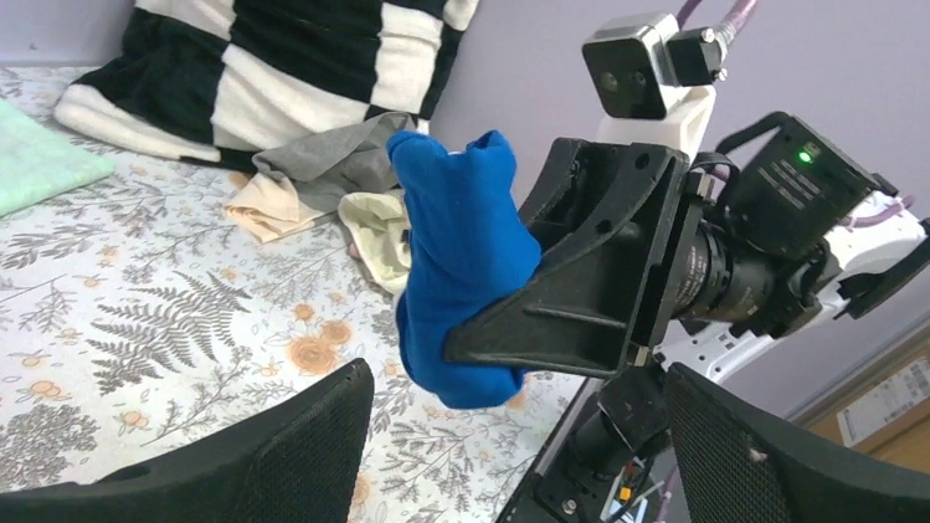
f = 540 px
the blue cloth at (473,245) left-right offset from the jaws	0.016 m to the left
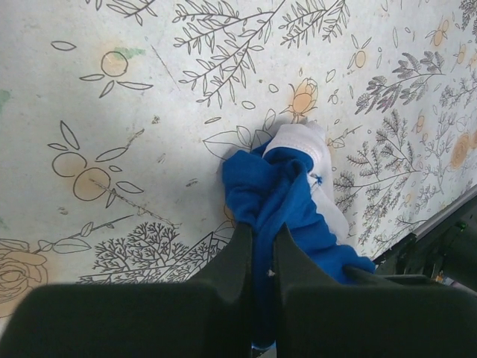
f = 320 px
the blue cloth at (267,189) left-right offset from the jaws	0.001 m to the right
